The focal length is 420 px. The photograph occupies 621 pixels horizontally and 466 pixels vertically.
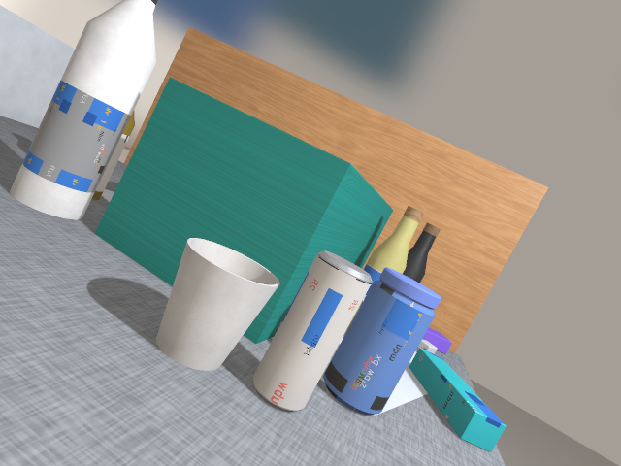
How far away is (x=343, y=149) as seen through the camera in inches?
50.10

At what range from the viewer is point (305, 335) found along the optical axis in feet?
1.142

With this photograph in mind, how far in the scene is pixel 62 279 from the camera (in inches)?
15.18

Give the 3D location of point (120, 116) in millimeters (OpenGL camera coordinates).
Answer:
(-242, 149, -541)

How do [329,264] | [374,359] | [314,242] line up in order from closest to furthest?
[329,264] < [374,359] < [314,242]

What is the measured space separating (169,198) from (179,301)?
205 mm

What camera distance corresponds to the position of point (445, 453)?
43.9 centimetres

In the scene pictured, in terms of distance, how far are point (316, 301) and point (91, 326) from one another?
0.587 feet

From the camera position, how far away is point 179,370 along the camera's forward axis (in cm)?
33.8

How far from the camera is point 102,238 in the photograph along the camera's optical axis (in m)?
0.538

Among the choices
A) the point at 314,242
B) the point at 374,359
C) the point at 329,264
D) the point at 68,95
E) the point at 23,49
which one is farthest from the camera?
the point at 23,49

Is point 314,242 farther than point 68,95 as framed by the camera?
No

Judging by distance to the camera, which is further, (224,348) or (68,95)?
(68,95)

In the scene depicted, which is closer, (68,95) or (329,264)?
(329,264)

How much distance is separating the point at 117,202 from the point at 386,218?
1.513ft

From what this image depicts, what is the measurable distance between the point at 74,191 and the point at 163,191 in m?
0.122

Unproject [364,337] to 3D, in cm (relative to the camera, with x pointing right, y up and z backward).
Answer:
(5.4, -10.4, -42.3)

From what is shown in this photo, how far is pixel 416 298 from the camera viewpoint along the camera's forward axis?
0.413 metres

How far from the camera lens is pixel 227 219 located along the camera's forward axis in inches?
19.13

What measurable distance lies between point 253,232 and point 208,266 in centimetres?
14.8

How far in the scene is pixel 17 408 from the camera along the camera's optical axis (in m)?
0.225

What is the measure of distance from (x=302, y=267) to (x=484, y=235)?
0.843 metres

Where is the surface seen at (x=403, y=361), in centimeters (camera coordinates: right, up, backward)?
(9.2, -12.8, -42.3)
